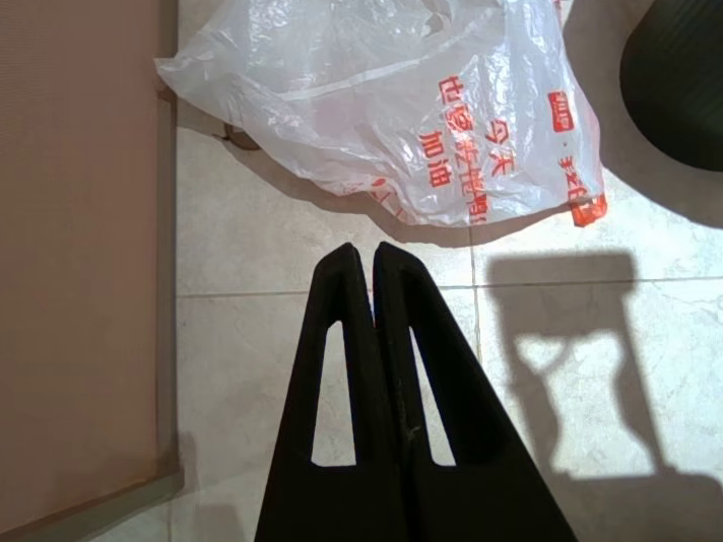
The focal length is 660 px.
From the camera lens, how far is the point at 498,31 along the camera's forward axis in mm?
597

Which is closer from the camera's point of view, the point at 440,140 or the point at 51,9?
the point at 51,9

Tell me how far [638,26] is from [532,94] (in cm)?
20.9

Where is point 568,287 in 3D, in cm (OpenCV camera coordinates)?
(20.5, 1.8, 68.6)

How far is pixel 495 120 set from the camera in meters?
0.587

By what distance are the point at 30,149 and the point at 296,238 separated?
0.322 metres

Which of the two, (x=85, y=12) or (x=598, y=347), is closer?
(x=85, y=12)

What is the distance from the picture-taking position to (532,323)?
677 mm

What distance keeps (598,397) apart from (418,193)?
27.1 centimetres

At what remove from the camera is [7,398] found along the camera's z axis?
35.5 cm

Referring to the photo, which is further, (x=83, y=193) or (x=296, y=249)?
(x=296, y=249)

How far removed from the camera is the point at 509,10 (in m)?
0.604

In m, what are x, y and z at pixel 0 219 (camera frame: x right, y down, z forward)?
(-0.202, -0.029, 0.357)

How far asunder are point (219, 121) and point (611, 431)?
1.673 feet

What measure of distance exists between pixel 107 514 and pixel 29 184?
0.784 feet

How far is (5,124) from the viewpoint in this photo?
367 millimetres

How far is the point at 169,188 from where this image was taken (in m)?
0.663

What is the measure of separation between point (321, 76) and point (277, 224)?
154mm

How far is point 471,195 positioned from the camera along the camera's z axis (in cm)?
59.4

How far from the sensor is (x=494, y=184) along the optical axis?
59.1 centimetres

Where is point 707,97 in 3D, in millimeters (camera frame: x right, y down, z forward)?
(302, -152, 615)
